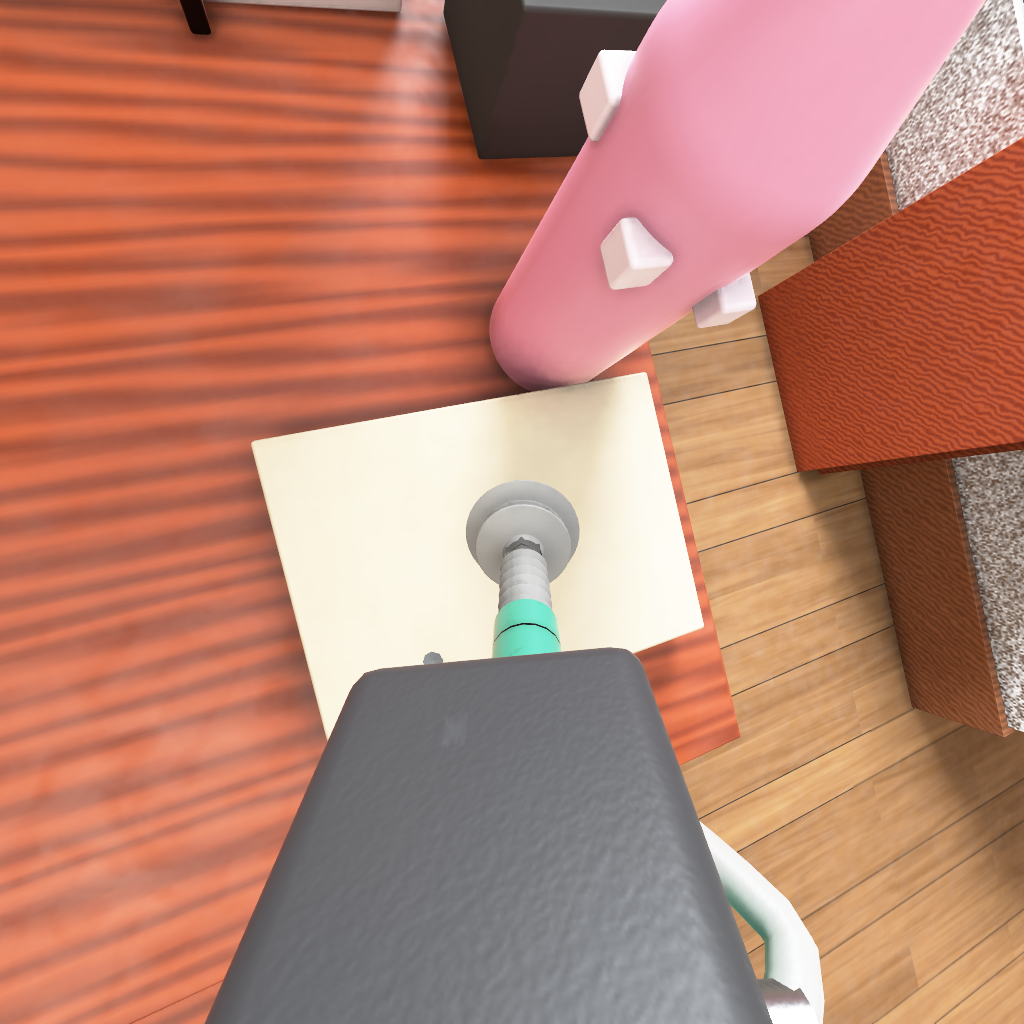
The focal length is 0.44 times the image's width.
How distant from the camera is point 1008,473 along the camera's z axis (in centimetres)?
111.1

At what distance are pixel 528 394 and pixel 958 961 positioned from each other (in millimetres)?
2298

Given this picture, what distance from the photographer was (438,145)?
0.943 ft

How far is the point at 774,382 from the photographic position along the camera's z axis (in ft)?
4.386

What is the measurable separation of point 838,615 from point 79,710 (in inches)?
64.02

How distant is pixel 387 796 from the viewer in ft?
0.124

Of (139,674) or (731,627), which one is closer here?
(139,674)

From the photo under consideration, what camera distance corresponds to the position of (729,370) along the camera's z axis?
4.248ft

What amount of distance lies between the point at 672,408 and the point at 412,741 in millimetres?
1301

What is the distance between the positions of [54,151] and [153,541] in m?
0.194

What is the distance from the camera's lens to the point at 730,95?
112 mm

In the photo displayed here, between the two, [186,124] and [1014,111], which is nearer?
[186,124]

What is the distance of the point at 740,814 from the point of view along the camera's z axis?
1256 millimetres

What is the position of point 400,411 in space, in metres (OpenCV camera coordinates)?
(-0.064, -0.058, 0.276)

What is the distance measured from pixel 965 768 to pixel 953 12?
212.8cm

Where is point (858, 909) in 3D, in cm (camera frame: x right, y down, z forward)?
(97.7, 112.1, 135.7)

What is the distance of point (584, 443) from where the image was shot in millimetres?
275

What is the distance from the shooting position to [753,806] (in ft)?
4.161

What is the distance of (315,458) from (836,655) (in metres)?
1.582

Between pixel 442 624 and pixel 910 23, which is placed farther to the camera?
pixel 442 624

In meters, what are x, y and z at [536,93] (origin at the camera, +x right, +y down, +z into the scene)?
(0.013, -0.221, 0.254)

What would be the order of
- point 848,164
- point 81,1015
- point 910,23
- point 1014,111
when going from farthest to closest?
point 1014,111, point 81,1015, point 848,164, point 910,23

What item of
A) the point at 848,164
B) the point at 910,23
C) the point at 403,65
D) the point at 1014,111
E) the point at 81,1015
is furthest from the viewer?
the point at 1014,111
